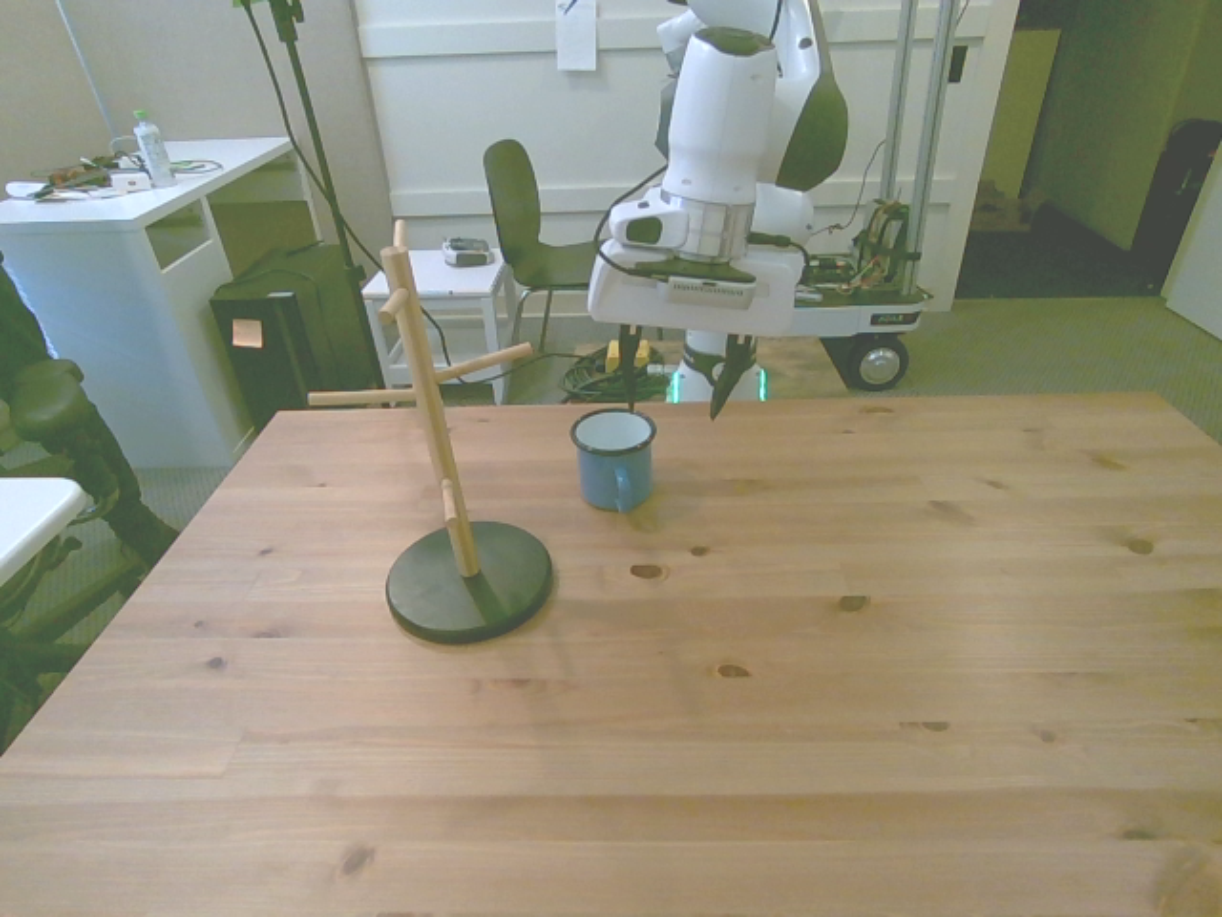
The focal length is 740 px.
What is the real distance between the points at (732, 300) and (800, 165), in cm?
14.0
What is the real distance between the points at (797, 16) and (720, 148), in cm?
25.2
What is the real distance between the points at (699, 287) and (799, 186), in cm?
14.2
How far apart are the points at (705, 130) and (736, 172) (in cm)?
4.3
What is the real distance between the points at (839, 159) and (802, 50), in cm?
12.6
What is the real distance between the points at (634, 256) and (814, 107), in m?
0.214
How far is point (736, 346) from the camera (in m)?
0.734
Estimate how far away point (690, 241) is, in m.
0.650
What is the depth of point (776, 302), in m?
0.706
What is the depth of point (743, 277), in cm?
69.2
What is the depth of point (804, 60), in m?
0.723
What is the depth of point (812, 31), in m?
0.735
